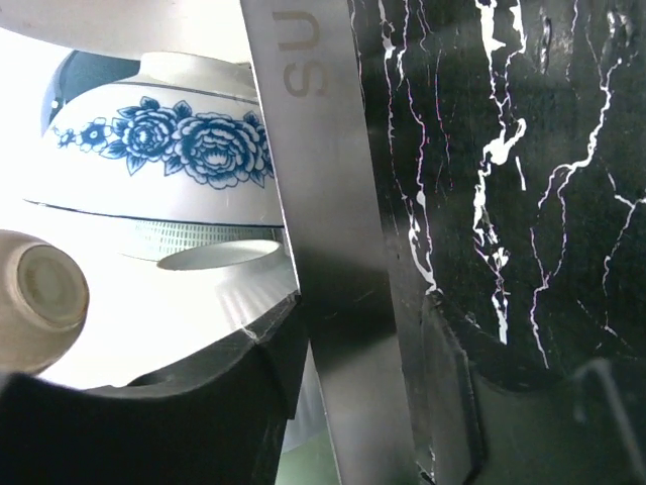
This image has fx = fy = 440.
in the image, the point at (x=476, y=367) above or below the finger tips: below
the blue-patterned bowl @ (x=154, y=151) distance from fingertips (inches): 3.2
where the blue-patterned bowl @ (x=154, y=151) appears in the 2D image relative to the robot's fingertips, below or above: above
